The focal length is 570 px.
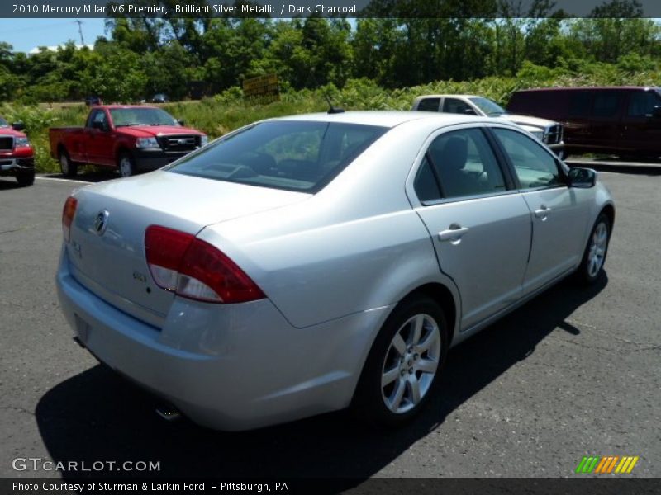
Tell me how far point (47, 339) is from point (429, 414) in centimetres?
268

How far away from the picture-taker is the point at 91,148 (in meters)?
13.2

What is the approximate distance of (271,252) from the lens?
89.8 inches

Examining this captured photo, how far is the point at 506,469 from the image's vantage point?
8.66 ft

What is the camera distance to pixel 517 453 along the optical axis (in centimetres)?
275

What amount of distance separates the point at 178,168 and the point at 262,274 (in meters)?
1.47

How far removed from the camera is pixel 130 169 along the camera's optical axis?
40.0ft

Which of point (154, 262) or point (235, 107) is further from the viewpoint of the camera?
point (235, 107)

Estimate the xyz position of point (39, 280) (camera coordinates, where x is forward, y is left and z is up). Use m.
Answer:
(5.27, 2.72, -0.31)

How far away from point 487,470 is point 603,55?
211ft

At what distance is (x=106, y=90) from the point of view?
31969 millimetres

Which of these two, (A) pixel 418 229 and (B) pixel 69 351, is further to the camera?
(B) pixel 69 351

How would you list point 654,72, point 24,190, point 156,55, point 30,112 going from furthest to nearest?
1. point 156,55
2. point 654,72
3. point 30,112
4. point 24,190

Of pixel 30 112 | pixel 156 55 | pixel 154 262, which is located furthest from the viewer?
pixel 156 55

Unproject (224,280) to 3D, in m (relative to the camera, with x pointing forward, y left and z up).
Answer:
(2.18, 0.41, -0.13)

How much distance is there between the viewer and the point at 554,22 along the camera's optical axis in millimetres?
55375

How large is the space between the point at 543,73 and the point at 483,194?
99.2 ft

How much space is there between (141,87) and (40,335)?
38.7m

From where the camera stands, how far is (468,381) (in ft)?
11.3

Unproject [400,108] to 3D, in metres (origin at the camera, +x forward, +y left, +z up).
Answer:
(22.23, -2.75, 5.48)

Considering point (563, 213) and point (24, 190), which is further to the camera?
point (24, 190)

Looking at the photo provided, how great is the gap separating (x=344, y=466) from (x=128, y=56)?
4262 centimetres

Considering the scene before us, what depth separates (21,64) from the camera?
68875 mm
